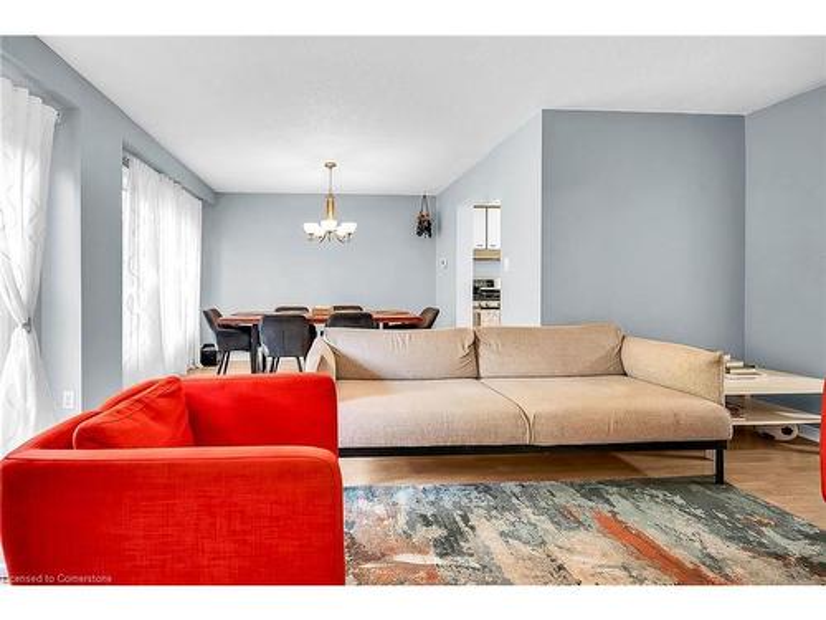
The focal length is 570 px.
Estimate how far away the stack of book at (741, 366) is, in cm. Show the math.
Opposite edges: (725, 365), (760, 369)
Actual size ≈ 22.5 cm
Size in pixels = √((760 - 725)² + (369 - 365)²) = 35 px
Distance from the camera = focal length · actual size / size in pixels = 570 · 22.5 / 35 = 366.4 cm
